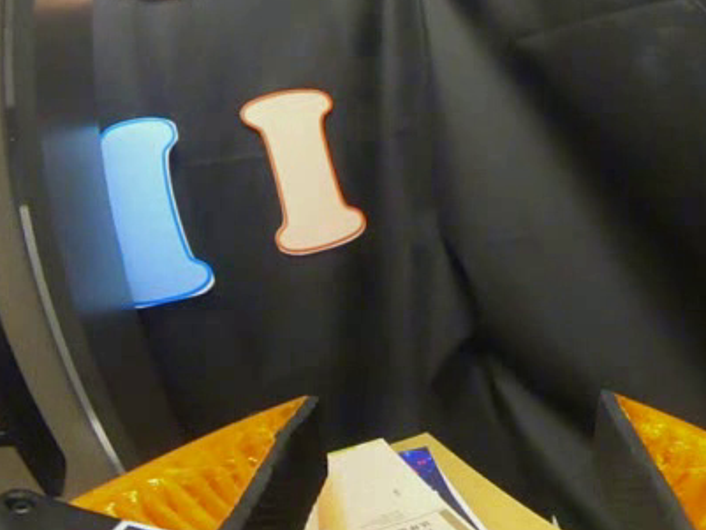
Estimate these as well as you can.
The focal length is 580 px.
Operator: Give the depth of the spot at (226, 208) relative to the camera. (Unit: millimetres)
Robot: 902 mm
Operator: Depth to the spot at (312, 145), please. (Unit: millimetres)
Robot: 983 mm
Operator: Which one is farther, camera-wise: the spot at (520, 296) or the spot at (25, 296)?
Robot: the spot at (520, 296)
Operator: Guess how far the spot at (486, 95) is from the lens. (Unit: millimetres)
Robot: 920 mm
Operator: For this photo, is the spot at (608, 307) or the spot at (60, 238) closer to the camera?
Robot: the spot at (60, 238)
